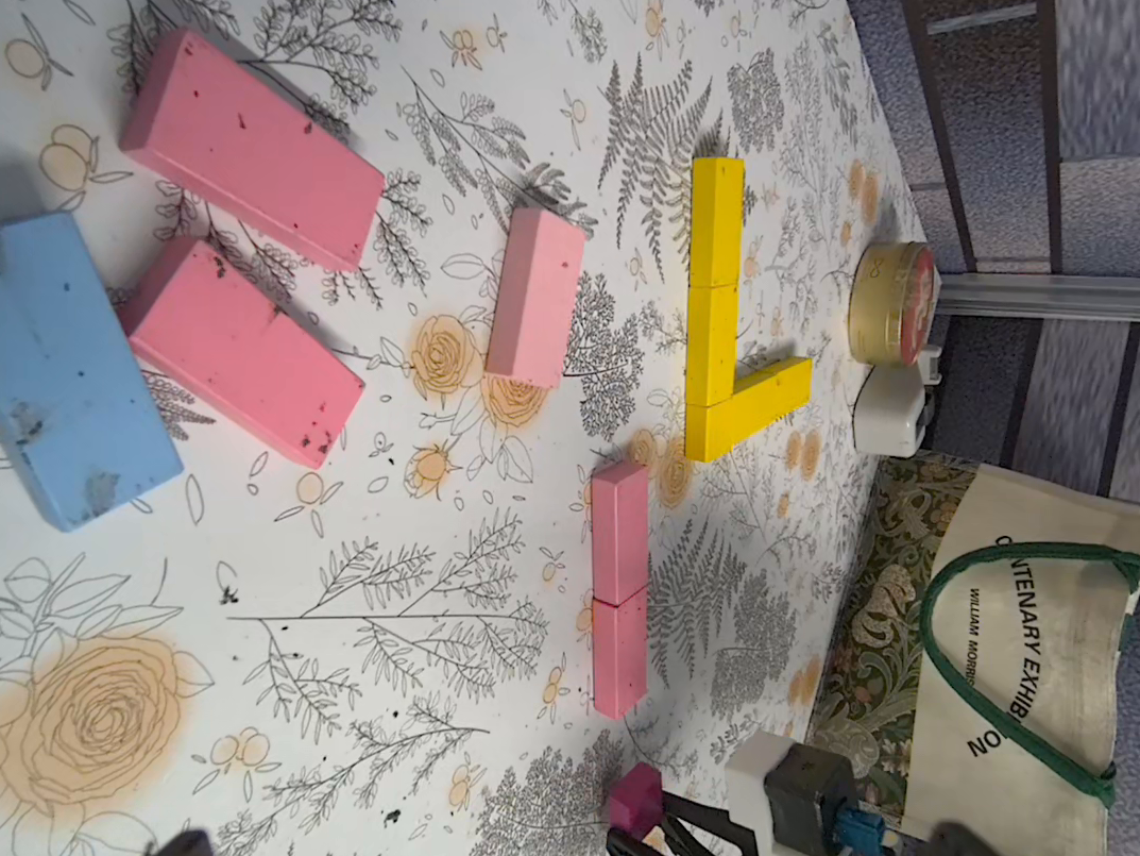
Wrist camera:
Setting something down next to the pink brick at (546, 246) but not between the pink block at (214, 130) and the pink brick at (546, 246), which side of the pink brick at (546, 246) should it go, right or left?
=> right
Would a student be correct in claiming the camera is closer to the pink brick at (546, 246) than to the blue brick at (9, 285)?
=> no
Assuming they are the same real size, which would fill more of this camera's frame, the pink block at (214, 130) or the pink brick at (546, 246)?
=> the pink block
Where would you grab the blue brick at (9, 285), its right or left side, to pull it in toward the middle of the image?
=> right
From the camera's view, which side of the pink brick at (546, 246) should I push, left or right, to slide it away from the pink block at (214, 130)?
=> left
